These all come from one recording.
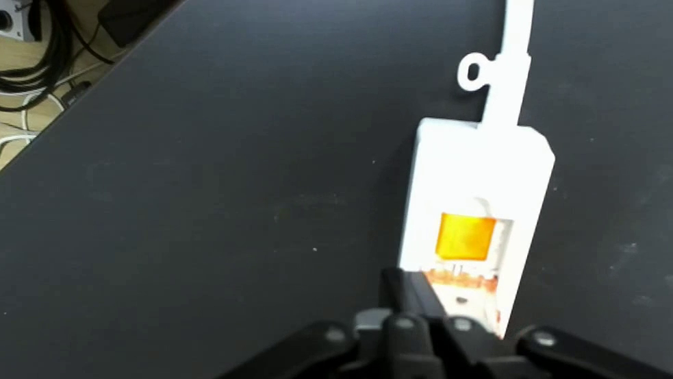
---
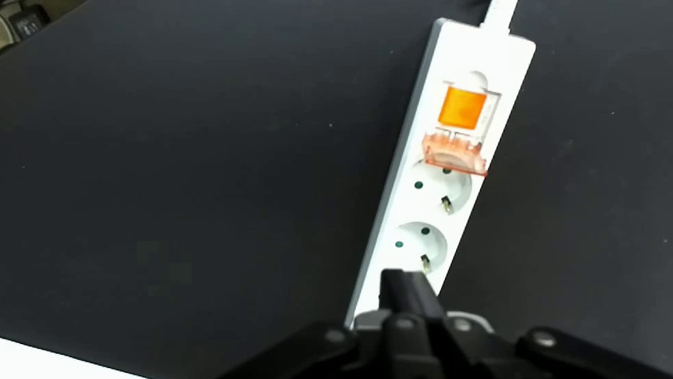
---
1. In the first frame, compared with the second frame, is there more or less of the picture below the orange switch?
less
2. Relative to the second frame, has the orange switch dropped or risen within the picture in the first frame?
dropped
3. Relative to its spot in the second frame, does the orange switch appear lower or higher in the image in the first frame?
lower
